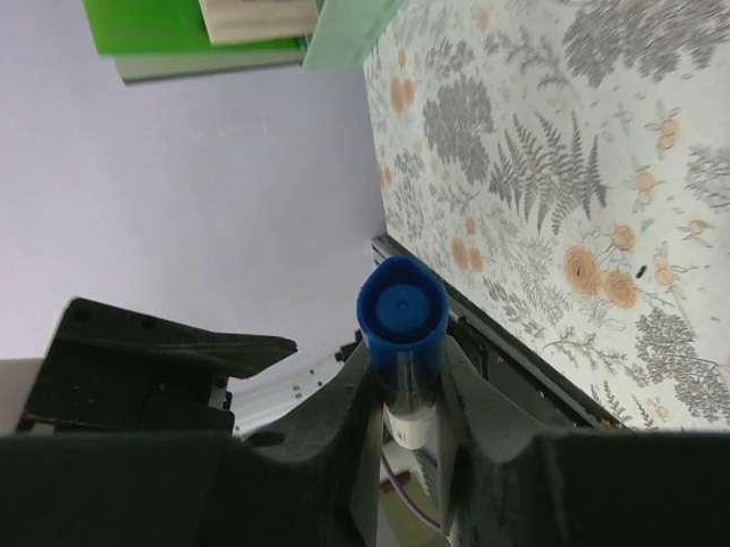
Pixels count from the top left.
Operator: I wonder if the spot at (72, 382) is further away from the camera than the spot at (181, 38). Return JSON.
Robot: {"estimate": false}
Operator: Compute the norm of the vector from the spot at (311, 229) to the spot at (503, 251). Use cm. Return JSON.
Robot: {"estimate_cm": 47.0}
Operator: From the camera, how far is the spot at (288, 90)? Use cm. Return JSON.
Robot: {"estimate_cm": 79.1}
